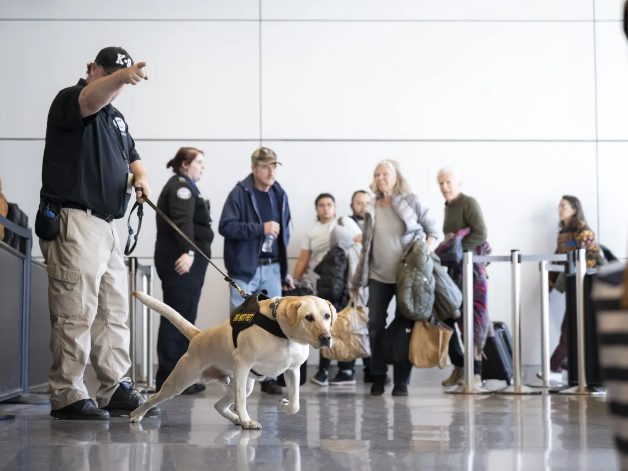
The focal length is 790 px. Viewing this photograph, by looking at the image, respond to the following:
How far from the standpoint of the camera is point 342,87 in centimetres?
880

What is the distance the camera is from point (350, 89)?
8.80 m

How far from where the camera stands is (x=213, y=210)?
28.3 ft

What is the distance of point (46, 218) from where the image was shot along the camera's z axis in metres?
3.78

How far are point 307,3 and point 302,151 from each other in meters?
1.68

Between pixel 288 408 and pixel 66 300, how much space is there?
122 centimetres

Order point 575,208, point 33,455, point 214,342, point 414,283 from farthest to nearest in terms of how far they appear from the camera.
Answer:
point 575,208
point 414,283
point 214,342
point 33,455

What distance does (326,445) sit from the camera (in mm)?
3062

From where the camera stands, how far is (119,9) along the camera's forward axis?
8.75m

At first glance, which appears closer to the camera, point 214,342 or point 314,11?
point 214,342

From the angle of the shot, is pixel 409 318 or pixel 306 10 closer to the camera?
pixel 409 318

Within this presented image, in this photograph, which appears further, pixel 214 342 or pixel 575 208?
pixel 575 208

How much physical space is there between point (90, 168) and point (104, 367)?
3.30ft

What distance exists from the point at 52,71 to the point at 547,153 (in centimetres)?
555

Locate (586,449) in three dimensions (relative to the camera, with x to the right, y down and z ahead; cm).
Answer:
(103, 81, 297)

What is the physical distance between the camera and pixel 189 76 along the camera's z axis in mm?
8738

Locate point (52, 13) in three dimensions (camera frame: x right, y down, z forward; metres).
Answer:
(-2.88, -2.44, 8.71)

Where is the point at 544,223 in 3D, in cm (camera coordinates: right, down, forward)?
(255, -13, 872)

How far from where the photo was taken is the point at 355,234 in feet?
24.6

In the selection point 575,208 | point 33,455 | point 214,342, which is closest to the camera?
point 33,455

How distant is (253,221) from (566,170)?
4263 millimetres

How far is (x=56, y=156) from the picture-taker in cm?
393

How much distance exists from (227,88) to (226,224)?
3169mm
